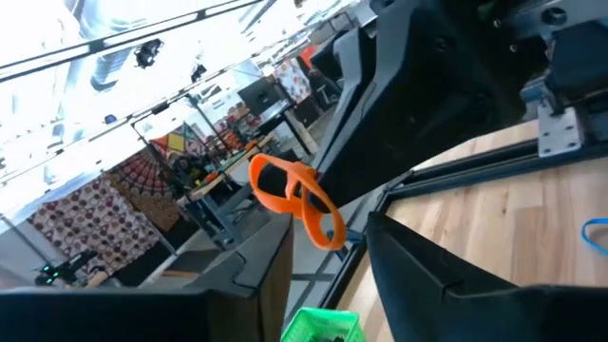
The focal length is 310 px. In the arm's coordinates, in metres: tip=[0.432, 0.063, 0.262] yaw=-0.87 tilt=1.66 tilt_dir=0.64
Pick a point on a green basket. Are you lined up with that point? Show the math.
Green basket: at (317, 326)
Going straight down, the gripper lands at: (334, 227)
Error right in the picture ≈ -0.141 m
Error up in the picture ≈ 0.268 m, ignoring height (the point only appears below the landing spot because of the viewpoint)
Picture right, in the arm's axes = (cos(yaw), sin(yaw)) = (cos(-0.87), sin(-0.87)) = (0.645, -0.764)
Picture up, in the arm's axes = (-sin(yaw), cos(yaw)) = (0.764, 0.645)
Move = error right × picture right + error up × picture up = -0.141 × (0.645, -0.764) + 0.268 × (0.764, 0.645) = (0.114, 0.281) m
New position = tip + move = (0.432, 0.063) + (0.114, 0.281) = (0.546, 0.344) m
Distance to move = √(0.114² + 0.281²) = 0.303 m
Lined up (within 0.02 m)? 0.303 ≥ 0.02, so no
